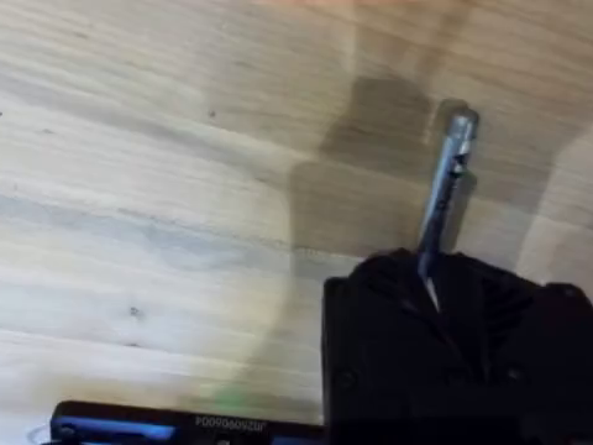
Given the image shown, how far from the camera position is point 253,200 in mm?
184

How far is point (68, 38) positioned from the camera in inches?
5.63

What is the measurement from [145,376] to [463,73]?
224 millimetres

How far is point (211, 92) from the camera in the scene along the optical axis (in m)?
0.155

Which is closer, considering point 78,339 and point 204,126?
point 204,126

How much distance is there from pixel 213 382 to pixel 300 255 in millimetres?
112

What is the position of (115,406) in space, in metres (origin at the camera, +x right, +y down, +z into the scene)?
(-0.108, 0.110, 0.274)

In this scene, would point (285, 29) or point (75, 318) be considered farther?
point (75, 318)

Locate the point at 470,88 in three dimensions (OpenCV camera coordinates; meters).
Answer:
(0.061, -0.047, 0.156)

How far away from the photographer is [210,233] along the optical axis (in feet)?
0.635

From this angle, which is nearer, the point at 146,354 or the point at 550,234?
the point at 550,234

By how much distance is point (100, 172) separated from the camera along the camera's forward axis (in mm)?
173

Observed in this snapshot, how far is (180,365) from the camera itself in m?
0.252

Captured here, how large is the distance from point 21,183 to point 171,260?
6.4cm

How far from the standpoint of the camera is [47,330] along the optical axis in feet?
0.751

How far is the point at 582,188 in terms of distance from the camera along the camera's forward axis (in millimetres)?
185

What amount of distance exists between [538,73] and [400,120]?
4.9 cm

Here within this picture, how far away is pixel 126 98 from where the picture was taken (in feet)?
0.510

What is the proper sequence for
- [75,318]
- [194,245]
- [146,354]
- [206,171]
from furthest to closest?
[146,354]
[75,318]
[194,245]
[206,171]

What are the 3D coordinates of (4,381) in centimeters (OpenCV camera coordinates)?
(-16.1, 8.8, 25.5)

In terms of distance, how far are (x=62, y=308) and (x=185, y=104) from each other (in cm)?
12.6

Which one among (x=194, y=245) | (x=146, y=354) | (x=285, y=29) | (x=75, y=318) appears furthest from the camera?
(x=146, y=354)

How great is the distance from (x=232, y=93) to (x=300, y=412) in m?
0.215
